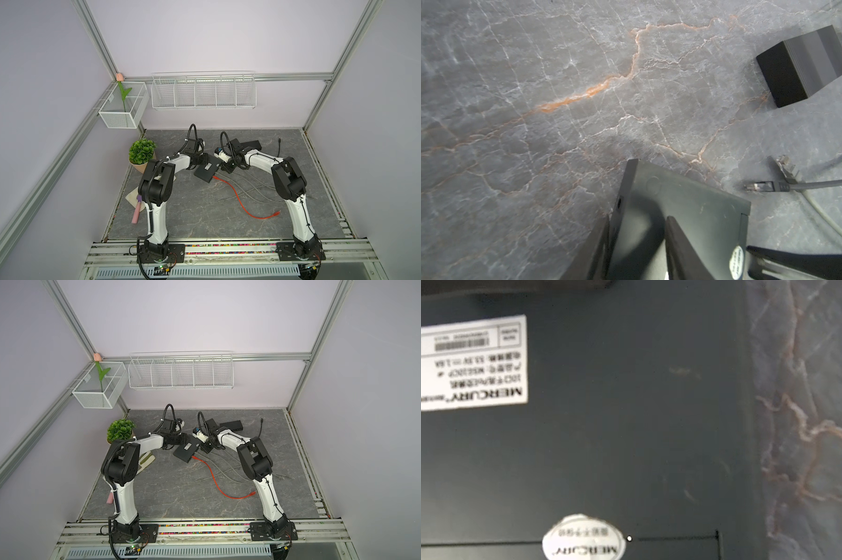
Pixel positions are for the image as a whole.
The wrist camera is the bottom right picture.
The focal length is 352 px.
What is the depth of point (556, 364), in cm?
9.1
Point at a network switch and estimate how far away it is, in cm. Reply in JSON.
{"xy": [464, 467], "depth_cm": 9.2}
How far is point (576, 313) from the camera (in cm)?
9.2
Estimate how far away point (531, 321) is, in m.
0.09
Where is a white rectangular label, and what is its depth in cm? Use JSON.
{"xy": [446, 364], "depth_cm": 9.5}
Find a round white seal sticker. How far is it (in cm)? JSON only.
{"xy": [583, 541], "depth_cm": 8.6}
